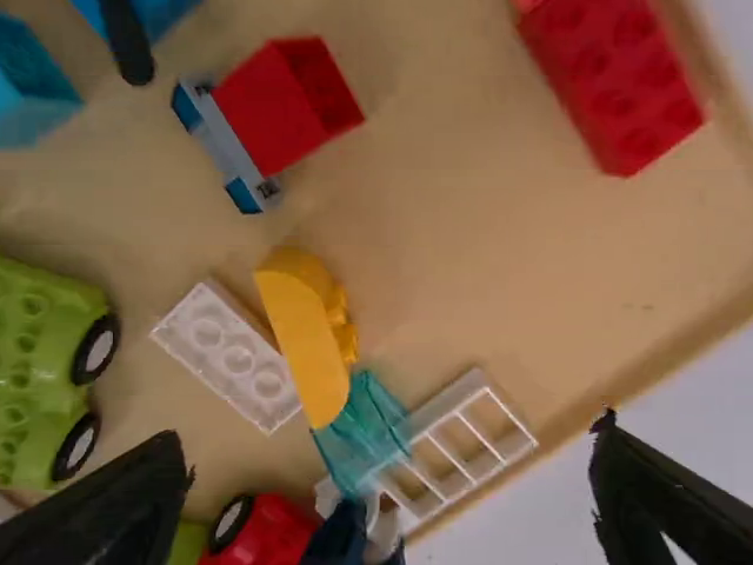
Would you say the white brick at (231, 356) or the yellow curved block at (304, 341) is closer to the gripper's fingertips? the yellow curved block
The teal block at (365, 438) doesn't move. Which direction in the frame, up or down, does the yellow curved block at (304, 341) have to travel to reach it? down
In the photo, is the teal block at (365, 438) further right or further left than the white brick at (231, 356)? right
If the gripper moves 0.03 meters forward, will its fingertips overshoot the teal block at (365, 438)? no
